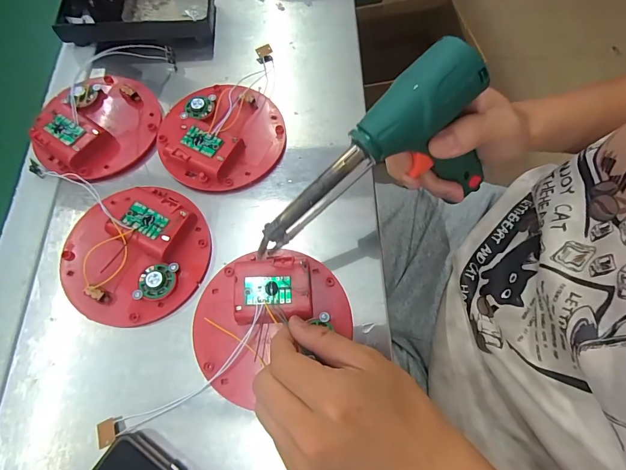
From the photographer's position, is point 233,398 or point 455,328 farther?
point 455,328

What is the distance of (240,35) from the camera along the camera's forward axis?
0.413m

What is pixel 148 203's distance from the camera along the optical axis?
0.304m

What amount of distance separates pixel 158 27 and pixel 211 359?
35.7 centimetres

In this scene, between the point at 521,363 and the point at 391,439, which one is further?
the point at 521,363

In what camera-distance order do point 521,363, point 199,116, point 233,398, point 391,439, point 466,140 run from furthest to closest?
point 199,116
point 521,363
point 233,398
point 466,140
point 391,439

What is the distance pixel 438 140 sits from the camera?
0.781ft

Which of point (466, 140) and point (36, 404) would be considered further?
point (36, 404)

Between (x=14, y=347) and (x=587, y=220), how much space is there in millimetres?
472

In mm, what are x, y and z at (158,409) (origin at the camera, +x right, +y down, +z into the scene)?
(-115, 129, 263)

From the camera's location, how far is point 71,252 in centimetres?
30.7

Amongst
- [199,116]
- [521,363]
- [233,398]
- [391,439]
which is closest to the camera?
[391,439]

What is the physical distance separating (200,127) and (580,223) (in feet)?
1.109

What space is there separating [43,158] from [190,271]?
0.643 feet

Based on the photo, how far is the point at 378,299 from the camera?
0.625 meters

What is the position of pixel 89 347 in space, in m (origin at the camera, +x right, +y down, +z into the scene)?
(-0.178, 0.089, 0.282)

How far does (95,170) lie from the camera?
1.116ft

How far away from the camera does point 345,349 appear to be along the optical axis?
0.776ft

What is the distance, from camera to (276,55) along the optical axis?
39.8 centimetres

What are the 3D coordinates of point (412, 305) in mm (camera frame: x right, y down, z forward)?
(120, 85, 428)

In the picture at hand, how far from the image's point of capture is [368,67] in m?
1.041

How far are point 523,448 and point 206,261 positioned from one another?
32.7 cm
